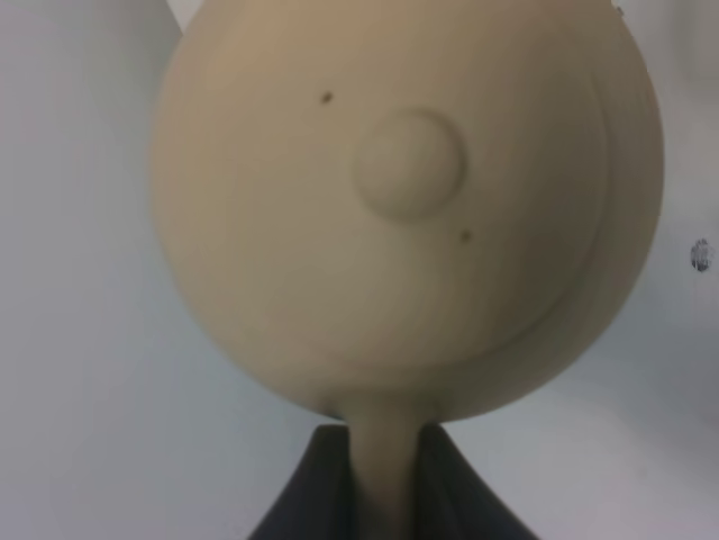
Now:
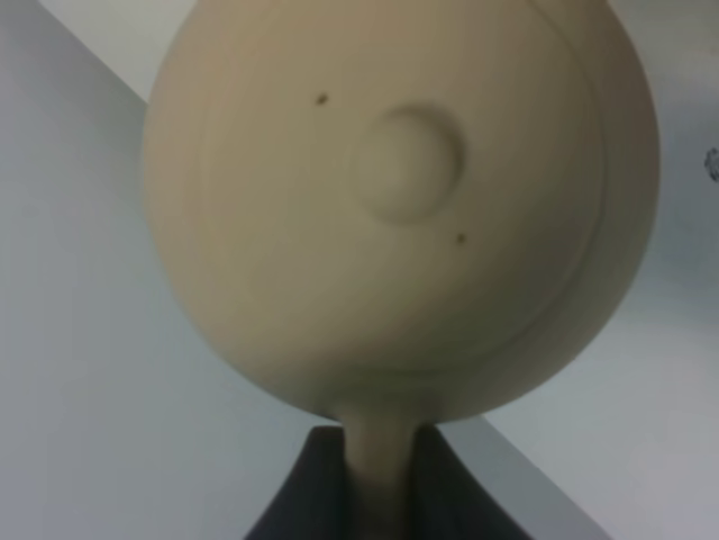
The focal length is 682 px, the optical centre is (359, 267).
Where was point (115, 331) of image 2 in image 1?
[37, 195]
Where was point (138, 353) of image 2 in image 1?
[52, 227]
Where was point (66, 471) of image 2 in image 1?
out of view
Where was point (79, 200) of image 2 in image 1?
[50, 53]
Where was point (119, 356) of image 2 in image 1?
[32, 222]
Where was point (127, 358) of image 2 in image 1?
[39, 227]
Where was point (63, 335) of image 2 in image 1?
out of view
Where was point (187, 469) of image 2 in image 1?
[57, 359]
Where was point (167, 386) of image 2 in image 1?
[69, 271]
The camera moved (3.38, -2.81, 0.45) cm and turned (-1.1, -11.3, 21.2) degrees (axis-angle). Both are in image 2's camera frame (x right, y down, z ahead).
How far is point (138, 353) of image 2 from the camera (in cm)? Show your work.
Same point in image 1: (52, 227)
Lens distortion: small
Corrected for the turn = (52, 227) rotated by (1.1, 11.3, -21.2) degrees = (203, 300)
Shift in x = 203 - 138 = 65 px
Pixels from centre = 203 - 359 = -156 px
Depth = (focal length * move right - pixels from centre * move ahead) / shift = (682 * 3.38 - (-156) * 0.45) / 65 = (2305.16 - (-70.2)) / 65 = 2375.36 / 65 = 36.5 cm
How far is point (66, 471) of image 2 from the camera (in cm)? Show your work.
Same point in image 1: out of view, so can't triangulate
Estimated depth ≈ 33.7 cm
